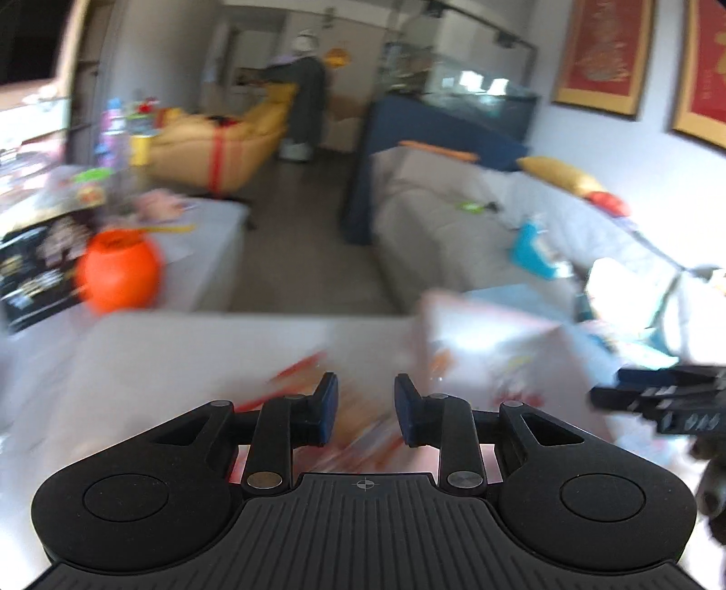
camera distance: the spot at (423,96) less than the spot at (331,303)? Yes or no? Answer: No.
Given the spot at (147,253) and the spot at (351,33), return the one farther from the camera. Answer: That's the spot at (351,33).
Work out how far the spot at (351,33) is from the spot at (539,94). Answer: ~3.78 m
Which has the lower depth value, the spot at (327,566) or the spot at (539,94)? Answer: The spot at (327,566) is closer.
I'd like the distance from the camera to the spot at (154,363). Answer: The spot at (154,363) sits about 0.27 m away.
